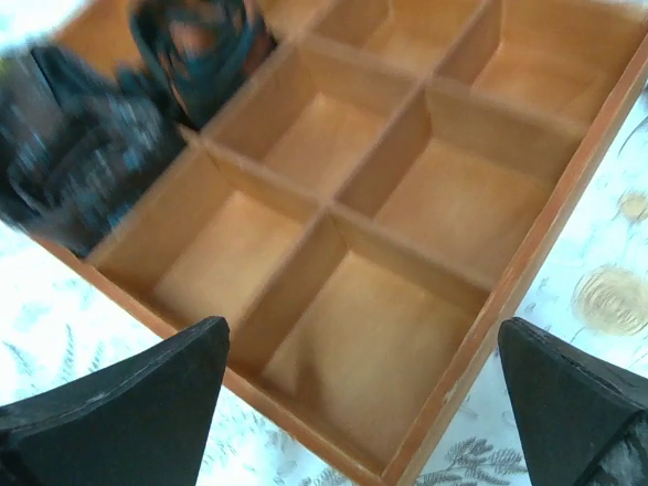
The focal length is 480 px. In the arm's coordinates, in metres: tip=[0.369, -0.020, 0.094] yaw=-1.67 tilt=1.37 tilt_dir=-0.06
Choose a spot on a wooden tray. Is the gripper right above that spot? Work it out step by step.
Wooden tray: pixel (349, 220)
Spot straight below the gripper: (396, 391)
Gap right in the picture ≈ -0.014 m
Gap up in the picture ≈ 0.066 m
Picture right, in the arm's axes = (cos(yaw), sin(yaw)) = (cos(-1.67), sin(-1.67)) = (-0.099, -0.995)
Picture up, in the arm's axes = (-sin(yaw), cos(yaw)) = (0.995, -0.099)
Move = gap right × picture right + gap up × picture up = -0.014 × (-0.099, -0.995) + 0.066 × (0.995, -0.099) = (0.067, 0.007) m
New position = tip + move = (0.369, -0.020) + (0.067, 0.007) = (0.436, -0.013) m
Length of the move = √(0.067² + 0.007²) = 0.067 m
Lined up (within 0.02 m)? 0.067 ≥ 0.02, so no
